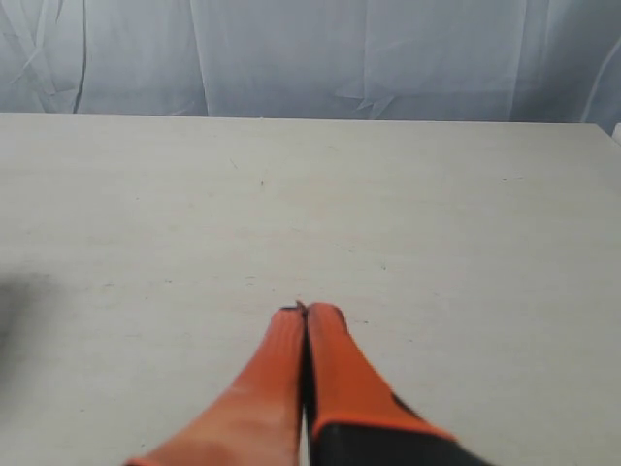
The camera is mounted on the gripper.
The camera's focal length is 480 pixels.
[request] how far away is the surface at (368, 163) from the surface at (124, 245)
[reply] Approx. 0.289 m
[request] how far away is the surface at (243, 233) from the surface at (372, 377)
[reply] Approx. 0.385 m
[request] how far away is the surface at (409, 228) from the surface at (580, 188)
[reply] Approx. 0.210 m
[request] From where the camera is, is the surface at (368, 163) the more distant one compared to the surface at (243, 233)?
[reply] Yes
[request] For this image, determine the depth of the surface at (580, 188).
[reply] Approx. 0.526 m
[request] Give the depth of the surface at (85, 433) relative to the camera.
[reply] Approx. 0.296 m
